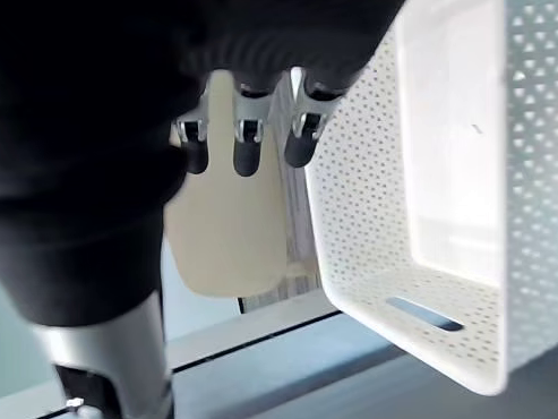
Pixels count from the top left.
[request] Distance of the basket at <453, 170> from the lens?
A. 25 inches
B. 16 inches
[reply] B.
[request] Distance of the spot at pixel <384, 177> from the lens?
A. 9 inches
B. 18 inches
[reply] B.
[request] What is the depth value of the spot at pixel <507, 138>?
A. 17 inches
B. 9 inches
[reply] B.
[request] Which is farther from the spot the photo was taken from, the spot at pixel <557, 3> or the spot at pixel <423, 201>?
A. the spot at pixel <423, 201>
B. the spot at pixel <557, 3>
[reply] A.
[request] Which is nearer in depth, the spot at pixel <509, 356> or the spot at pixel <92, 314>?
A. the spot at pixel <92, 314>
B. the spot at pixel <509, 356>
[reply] A.
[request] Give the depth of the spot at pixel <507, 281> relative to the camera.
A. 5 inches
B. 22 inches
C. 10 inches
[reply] C.
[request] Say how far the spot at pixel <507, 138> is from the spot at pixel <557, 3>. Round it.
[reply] 3 inches
